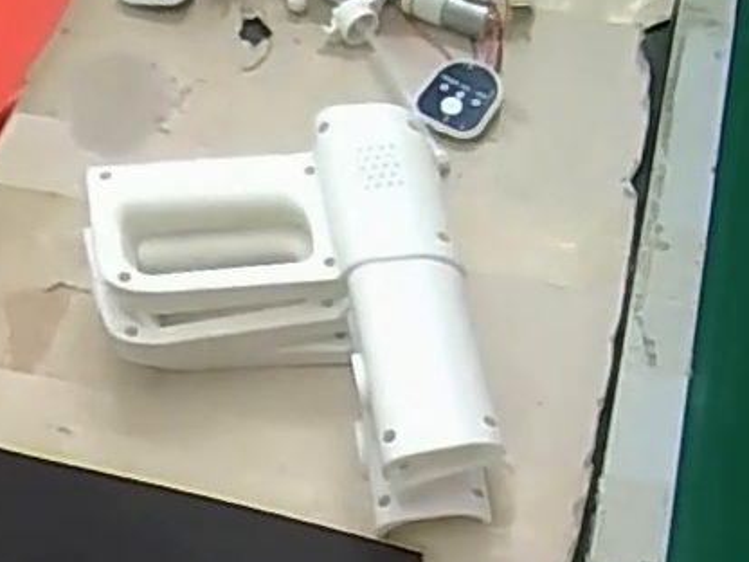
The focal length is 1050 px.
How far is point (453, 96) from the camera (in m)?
0.676
